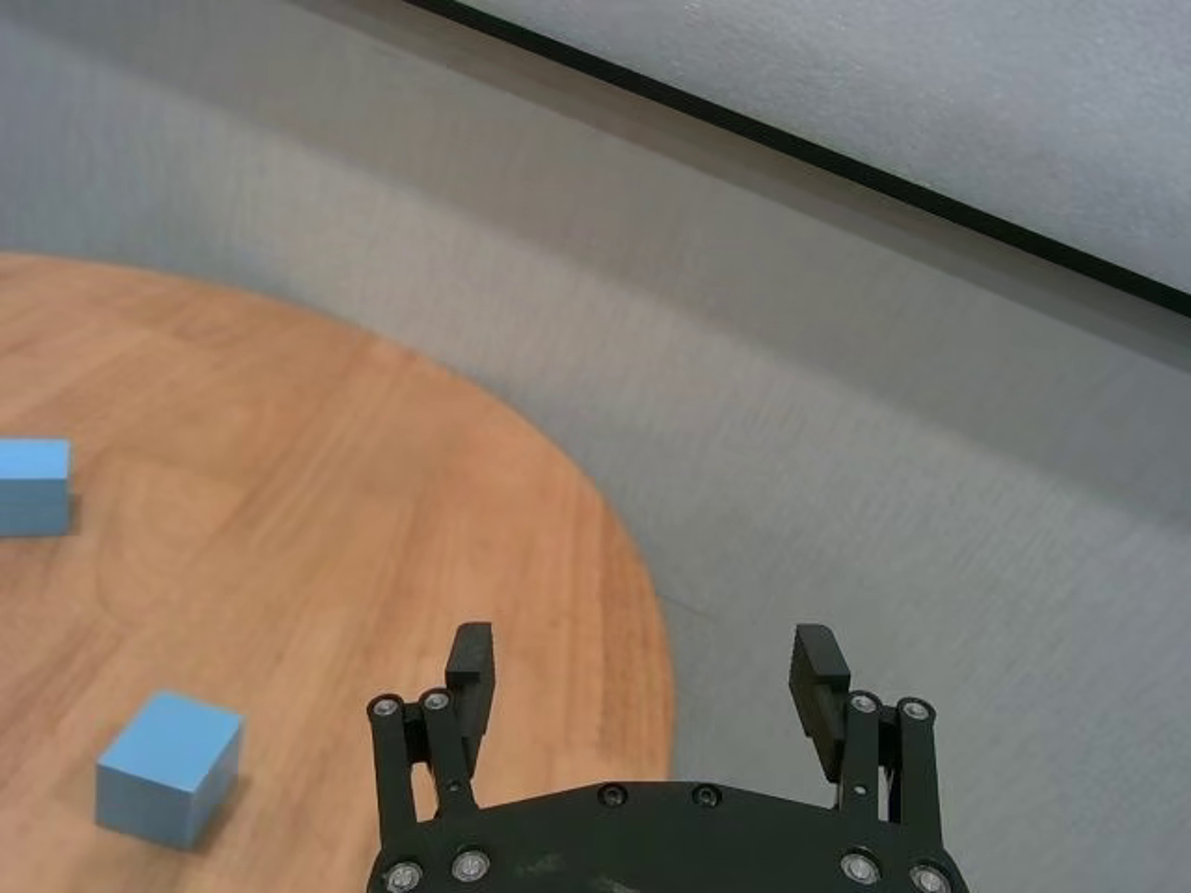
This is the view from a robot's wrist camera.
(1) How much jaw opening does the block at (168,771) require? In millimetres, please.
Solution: Best guess: 41 mm.
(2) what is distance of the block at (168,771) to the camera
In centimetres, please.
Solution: It's roughly 21 cm from the lens.
